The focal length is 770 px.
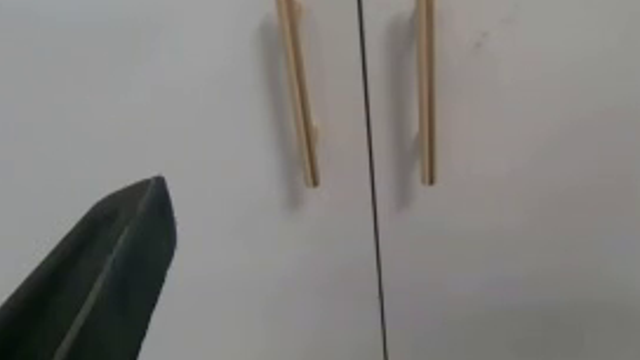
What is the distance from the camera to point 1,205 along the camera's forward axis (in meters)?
0.58

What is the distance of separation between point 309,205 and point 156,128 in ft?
0.40

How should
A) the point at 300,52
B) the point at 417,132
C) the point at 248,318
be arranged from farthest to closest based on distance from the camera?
the point at 248,318 → the point at 417,132 → the point at 300,52

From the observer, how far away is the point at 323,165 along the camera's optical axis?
1.785 feet

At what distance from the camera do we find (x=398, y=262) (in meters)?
0.61

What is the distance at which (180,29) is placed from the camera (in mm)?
478

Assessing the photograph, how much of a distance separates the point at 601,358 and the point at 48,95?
0.51m

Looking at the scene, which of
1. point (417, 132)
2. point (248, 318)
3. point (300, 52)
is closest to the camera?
point (300, 52)

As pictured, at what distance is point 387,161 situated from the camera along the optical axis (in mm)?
539

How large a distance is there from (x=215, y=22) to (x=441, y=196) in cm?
20.2

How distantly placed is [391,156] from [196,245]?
17.1cm

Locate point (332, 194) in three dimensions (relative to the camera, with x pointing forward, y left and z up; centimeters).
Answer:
(56.1, -1.0, -1.0)

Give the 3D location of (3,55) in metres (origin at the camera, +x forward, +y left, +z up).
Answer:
(0.495, 0.190, 0.075)

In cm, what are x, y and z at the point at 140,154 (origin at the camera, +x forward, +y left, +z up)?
(54.3, 12.1, 1.7)

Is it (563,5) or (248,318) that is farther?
(248,318)

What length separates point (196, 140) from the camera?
0.53m

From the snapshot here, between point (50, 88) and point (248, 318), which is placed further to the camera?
point (248, 318)

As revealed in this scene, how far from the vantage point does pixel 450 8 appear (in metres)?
0.46

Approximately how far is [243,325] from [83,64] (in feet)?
0.88

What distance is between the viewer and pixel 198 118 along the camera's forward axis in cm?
52.1

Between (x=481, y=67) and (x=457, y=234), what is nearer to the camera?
(x=481, y=67)

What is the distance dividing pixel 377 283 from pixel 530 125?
0.623 feet

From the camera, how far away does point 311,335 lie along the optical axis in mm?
670
